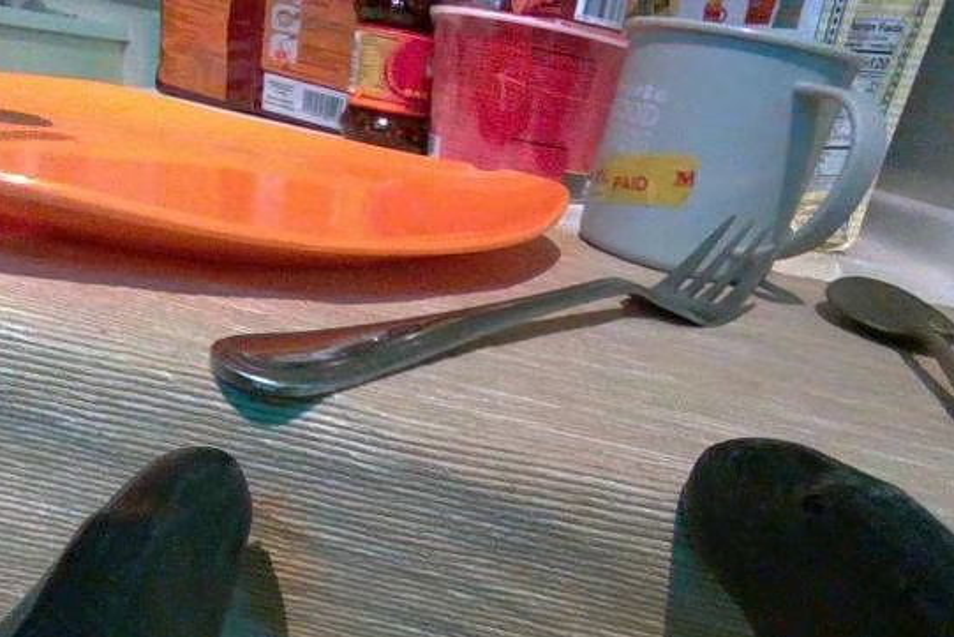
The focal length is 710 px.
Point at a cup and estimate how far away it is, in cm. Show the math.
Pixel: (723, 110)
Opposite edges: (606, 123), (869, 187)
Apparent size = sqrt((869 - 606)**2 + (187 - 123)**2) = 271 px
Real size ~ 9.4 cm
Depth = focal length * real size / apparent size = 710 * 9.4 / 271 = 24.6 cm
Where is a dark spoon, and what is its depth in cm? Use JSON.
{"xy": [875, 304], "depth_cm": 24.0}
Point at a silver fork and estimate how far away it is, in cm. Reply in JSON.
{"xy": [284, 366], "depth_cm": 11.1}
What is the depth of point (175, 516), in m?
0.078
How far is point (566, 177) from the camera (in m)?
0.396
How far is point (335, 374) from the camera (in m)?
0.114
